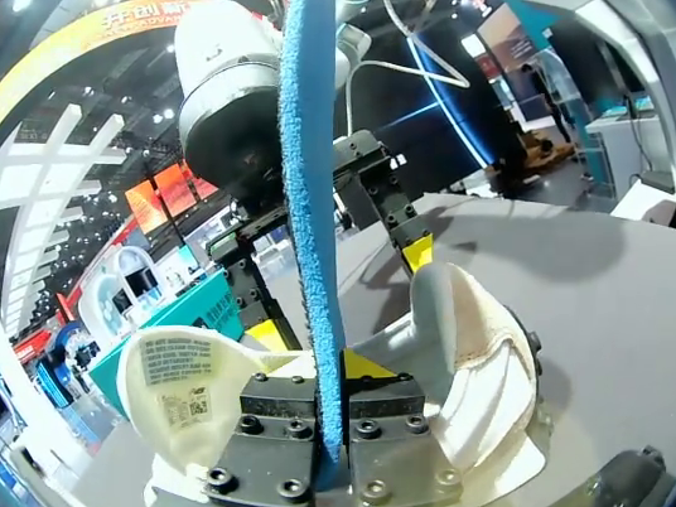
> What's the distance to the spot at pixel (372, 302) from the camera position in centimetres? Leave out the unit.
38.1
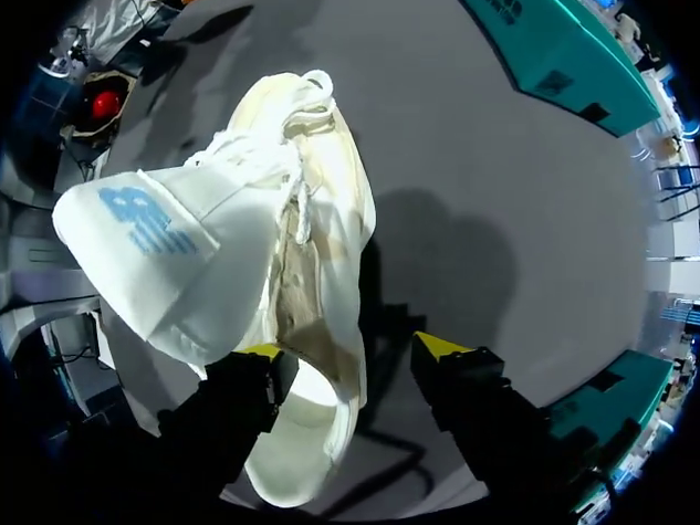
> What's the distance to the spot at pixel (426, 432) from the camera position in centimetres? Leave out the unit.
18.5
